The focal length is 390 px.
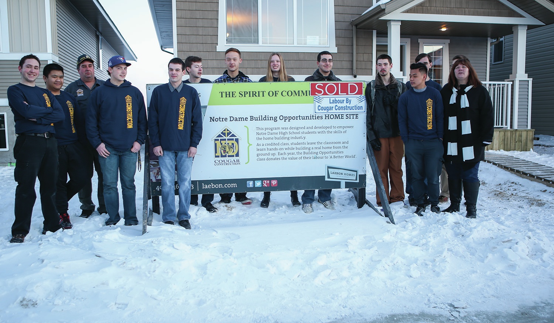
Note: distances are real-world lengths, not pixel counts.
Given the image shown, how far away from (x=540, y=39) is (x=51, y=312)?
20624 mm

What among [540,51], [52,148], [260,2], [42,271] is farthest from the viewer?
[540,51]

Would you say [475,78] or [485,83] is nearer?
[475,78]

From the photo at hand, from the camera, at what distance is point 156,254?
346cm

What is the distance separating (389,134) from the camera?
5.23 m

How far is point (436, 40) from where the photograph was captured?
12312 millimetres

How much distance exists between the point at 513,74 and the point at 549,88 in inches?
304

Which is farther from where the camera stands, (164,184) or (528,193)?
(528,193)

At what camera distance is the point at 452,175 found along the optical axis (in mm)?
4953

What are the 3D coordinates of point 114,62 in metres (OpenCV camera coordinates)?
(-1.85, -1.13, 4.43)

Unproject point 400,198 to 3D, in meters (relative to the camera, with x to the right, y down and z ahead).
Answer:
(1.73, 0.51, 5.43)

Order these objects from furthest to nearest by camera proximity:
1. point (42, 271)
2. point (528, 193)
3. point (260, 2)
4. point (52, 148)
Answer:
point (260, 2)
point (528, 193)
point (52, 148)
point (42, 271)

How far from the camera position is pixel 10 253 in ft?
11.6

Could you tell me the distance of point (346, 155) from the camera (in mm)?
4977

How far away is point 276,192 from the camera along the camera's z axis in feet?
21.4

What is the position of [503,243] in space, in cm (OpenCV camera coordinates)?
(215, 78, 371)

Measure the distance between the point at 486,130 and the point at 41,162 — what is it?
16.6ft

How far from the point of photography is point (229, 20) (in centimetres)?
1027

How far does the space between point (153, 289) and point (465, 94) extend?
412cm

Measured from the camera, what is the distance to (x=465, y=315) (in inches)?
104

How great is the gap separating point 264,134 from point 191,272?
83.0 inches

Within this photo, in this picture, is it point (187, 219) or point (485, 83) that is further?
point (485, 83)

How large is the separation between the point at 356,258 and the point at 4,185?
739 centimetres
